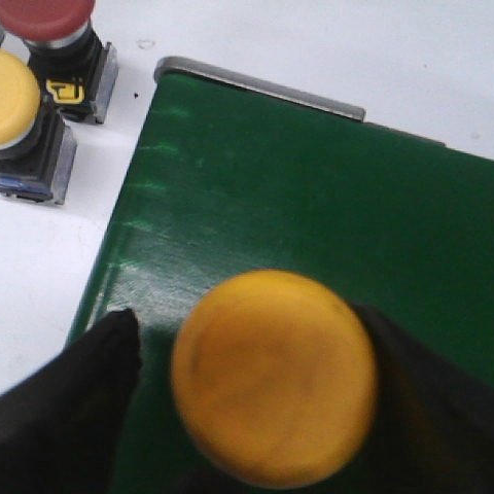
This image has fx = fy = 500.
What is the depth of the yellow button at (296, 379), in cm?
9.7
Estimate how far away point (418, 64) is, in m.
0.280
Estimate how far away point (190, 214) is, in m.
0.178
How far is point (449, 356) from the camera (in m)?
0.173
